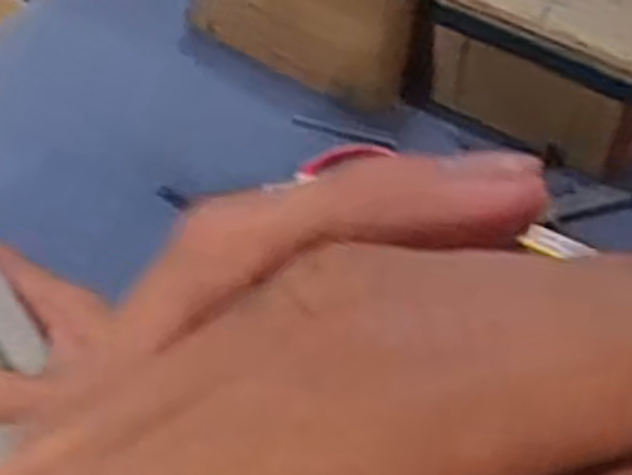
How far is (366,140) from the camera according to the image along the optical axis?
1026mm

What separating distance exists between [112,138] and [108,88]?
7.1cm

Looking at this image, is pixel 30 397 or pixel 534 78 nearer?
pixel 30 397

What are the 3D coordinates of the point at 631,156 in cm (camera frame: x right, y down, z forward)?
(29.0, -7.4, 98.6)

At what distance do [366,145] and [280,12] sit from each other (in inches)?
5.89

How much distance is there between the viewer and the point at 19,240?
0.97m

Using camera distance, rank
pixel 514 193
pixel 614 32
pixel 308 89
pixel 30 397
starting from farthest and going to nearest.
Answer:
pixel 308 89, pixel 614 32, pixel 30 397, pixel 514 193

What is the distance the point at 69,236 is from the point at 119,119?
5.86 inches

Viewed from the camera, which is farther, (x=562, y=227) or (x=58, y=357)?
(x=562, y=227)

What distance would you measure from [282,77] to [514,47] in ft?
0.83

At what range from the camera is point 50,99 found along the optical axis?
1.09 m

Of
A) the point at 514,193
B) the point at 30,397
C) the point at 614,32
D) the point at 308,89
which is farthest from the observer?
the point at 308,89

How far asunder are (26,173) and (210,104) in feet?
0.62

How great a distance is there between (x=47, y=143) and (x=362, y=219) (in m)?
0.97

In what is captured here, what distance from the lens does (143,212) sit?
966mm

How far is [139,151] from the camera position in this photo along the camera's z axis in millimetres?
1023

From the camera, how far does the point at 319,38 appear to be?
3.234ft

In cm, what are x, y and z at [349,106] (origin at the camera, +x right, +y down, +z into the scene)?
(3.2, -12.5, 102.1)

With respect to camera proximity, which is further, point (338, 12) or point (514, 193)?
point (338, 12)

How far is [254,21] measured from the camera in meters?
1.04

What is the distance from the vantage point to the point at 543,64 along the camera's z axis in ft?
3.05

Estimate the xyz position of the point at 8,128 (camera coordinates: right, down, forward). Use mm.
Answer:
(-309, -109, 1072)

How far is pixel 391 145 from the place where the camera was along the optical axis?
1.04m
